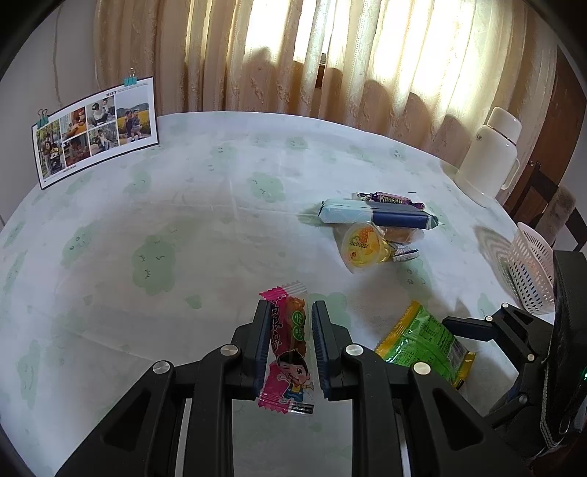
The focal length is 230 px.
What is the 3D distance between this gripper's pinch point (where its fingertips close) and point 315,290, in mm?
58

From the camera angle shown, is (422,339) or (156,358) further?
(422,339)

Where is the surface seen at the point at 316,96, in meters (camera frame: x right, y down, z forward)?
(0.096, -0.600, 0.737)

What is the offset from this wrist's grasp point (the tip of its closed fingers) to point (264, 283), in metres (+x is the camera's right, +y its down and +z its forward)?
(-0.023, -0.007, 0.053)

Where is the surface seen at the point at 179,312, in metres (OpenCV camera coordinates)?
(-0.087, 0.049, 0.153)

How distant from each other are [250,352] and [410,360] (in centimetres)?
13.3

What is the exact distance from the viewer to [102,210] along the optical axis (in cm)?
21.0

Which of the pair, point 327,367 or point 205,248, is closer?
point 327,367

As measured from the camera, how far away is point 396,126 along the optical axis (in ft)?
2.54

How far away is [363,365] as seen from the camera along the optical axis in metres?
0.07

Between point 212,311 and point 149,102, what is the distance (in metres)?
0.40

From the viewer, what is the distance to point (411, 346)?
5.88 inches

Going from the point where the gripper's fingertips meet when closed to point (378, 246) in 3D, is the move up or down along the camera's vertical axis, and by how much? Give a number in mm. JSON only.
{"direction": "up", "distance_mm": 37}

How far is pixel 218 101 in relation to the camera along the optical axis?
2.272ft

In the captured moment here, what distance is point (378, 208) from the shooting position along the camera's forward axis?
0.21 meters

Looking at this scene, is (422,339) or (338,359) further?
(422,339)

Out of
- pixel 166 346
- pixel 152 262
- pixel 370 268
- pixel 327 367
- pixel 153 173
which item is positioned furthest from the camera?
pixel 153 173

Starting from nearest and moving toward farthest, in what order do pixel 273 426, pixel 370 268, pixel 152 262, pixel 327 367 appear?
1. pixel 327 367
2. pixel 273 426
3. pixel 152 262
4. pixel 370 268

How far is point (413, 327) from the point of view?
163 millimetres

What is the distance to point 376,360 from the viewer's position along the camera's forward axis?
0.231ft

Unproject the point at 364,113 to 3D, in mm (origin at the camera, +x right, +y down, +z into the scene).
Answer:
(311, -585, 812)

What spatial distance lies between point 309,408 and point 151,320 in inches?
5.21

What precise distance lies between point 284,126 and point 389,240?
1.077 feet

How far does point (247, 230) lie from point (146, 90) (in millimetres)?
356

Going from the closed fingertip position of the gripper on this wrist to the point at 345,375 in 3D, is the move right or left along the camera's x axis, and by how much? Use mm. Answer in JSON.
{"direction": "right", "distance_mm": 19}

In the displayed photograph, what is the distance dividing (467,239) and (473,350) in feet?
0.65

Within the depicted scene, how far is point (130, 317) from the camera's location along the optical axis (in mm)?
140
